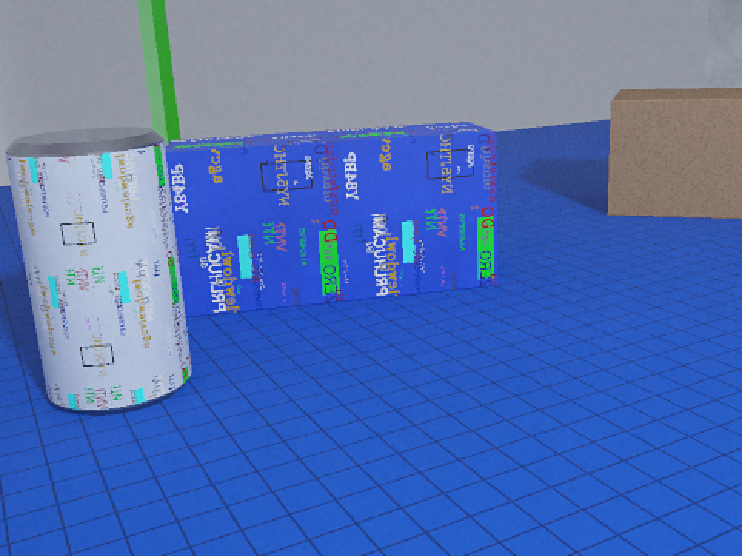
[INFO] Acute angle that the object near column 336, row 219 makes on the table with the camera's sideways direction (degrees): 9
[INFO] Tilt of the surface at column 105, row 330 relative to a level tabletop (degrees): 90
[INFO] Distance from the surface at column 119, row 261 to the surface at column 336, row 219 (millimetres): 169
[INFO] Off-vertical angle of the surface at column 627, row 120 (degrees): 0
